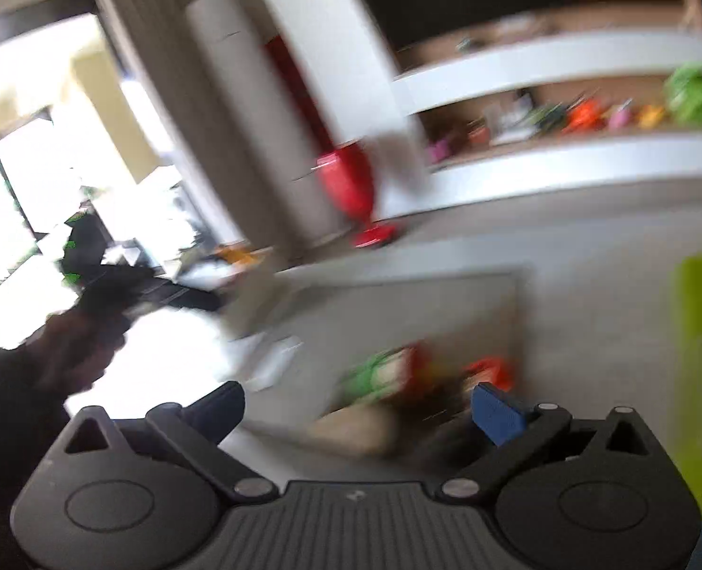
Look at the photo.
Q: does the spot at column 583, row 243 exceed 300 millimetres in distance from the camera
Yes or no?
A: yes
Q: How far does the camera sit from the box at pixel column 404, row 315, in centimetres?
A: It's 54.7 centimetres away.
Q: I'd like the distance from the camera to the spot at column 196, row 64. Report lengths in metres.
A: Looks like 1.504 metres.
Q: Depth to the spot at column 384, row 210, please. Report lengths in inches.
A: About 80.8 inches.
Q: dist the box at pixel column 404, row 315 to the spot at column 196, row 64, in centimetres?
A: Best guess: 182.6 centimetres.
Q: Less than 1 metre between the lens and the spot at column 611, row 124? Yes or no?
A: no
